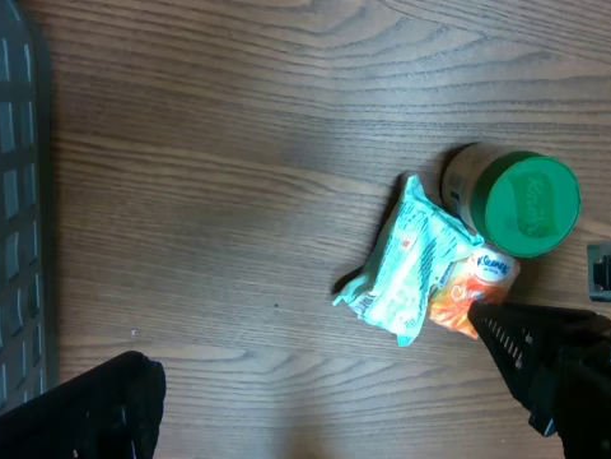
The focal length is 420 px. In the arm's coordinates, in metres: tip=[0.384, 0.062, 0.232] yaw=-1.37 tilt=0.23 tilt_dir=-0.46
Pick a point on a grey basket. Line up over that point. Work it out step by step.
Grey basket: pixel (3, 367)
Where the gripper would land: (311, 191)
Offset right in the picture ≈ -0.181 m
Offset up in the picture ≈ -0.082 m
Picture right, in the arm's axes = (cos(yaw), sin(yaw)) = (cos(-1.37), sin(-1.37)) = (0.199, -0.980)
Picture up, in the arm's axes = (-sin(yaw), cos(yaw)) = (0.980, 0.199)
Move = offset right × picture right + offset up × picture up = -0.181 × (0.199, -0.980) + (-0.082) × (0.980, 0.199) = (-0.116, 0.161) m
Goal = tip + move = (0.384, 0.062) + (-0.116, 0.161) = (0.268, 0.223) m
Length of the move = √((-0.116)² + 0.161²) = 0.198 m
Lined up to begin with (within 0.02 m)? 0.198 ≥ 0.02, so no
